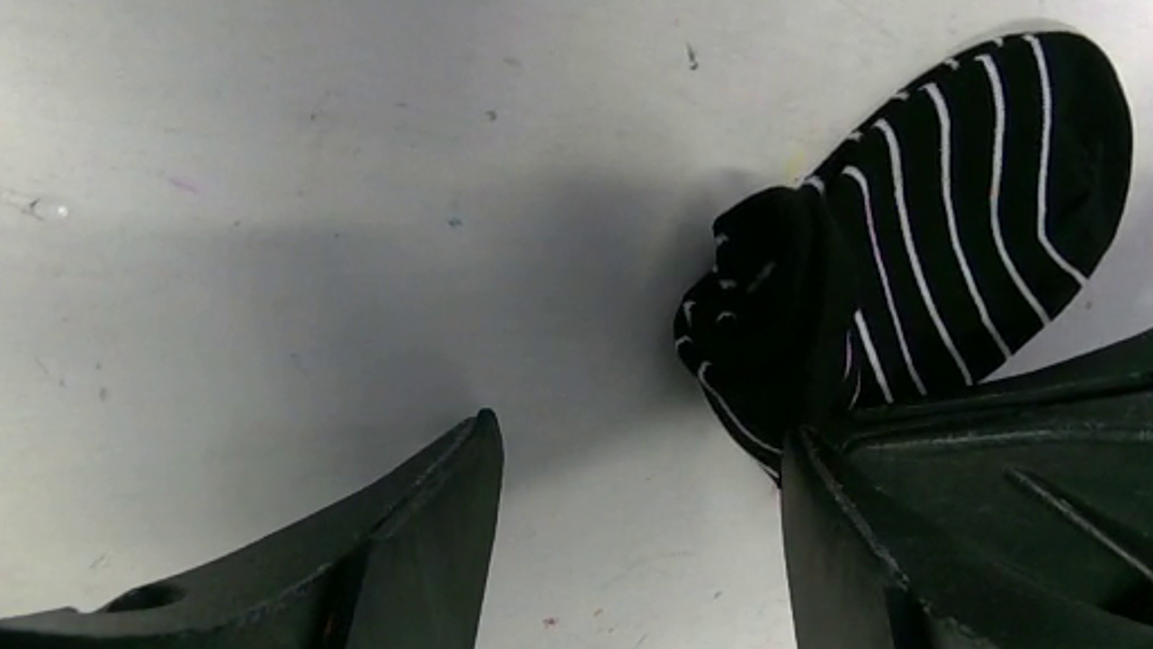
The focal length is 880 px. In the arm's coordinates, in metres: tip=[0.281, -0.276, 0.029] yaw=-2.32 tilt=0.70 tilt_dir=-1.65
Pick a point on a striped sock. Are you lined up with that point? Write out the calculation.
Striped sock: at (949, 221)
Spot straight below the gripper: (583, 390)
Gap right in the picture: about 0.081 m
Gap up in the picture: about 0.021 m
Picture right, in the arm's axes = (cos(yaw), sin(yaw)) = (cos(-2.32), sin(-2.32)) = (-0.681, -0.732)
Picture up, in the arm's axes = (-sin(yaw), cos(yaw)) = (0.732, -0.681)
Move = gap right * picture right + gap up * picture up = 0.081 * (-0.681, -0.732) + 0.021 * (0.732, -0.681) = (-0.040, -0.074) m
Goal = tip + move = (0.281, -0.276) + (-0.040, -0.074) = (0.241, -0.350) m
Length of the move = sqrt((-0.040)^2 + (-0.074)^2) = 0.084 m
Lined up (within 0.02 m)? 0.084 >= 0.02, so no
